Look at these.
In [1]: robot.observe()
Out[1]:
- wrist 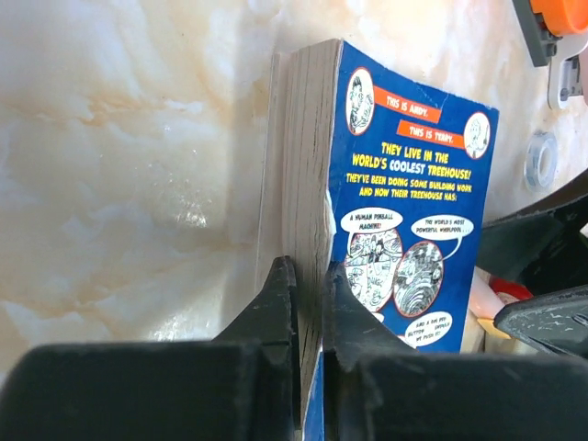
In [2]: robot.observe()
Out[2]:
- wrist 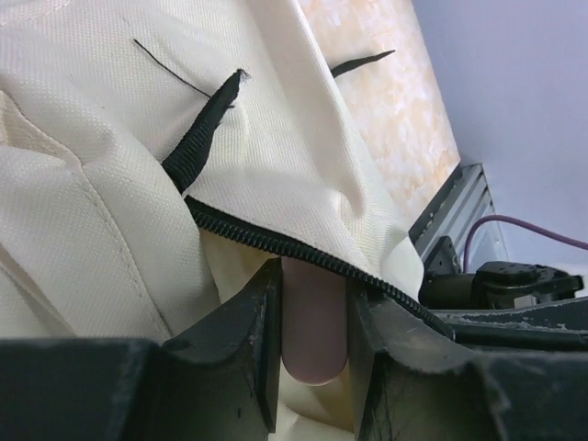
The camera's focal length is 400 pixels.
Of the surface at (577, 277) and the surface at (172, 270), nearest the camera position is the surface at (172, 270).
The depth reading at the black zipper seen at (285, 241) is 4.7 in.
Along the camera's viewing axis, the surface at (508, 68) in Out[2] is 22.0 in out.
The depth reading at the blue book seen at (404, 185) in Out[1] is 6.7 in.
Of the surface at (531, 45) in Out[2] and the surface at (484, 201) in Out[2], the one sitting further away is the surface at (484, 201) in Out[2].
